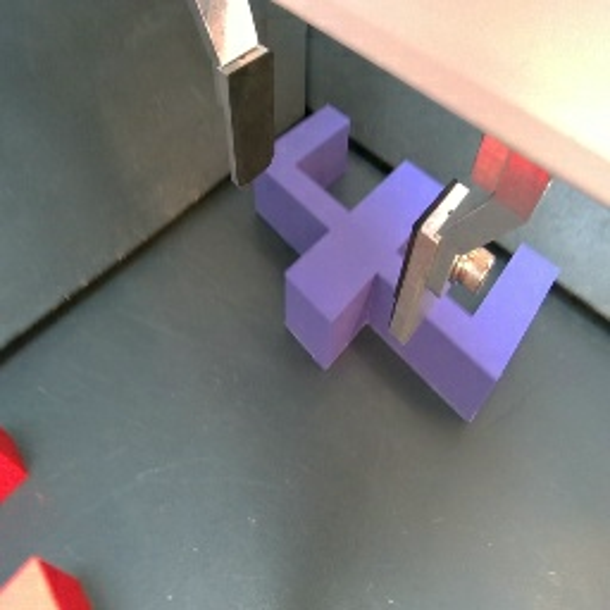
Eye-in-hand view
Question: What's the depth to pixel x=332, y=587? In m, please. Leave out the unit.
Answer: 0.143

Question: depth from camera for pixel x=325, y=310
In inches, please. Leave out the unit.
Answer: 6.6

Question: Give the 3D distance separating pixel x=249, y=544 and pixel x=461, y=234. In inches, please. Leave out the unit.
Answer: 4.6

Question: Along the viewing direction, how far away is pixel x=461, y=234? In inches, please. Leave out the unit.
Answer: 4.2

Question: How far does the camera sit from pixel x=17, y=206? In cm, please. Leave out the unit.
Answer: 18.1

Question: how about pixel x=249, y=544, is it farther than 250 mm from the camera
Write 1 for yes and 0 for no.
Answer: 0

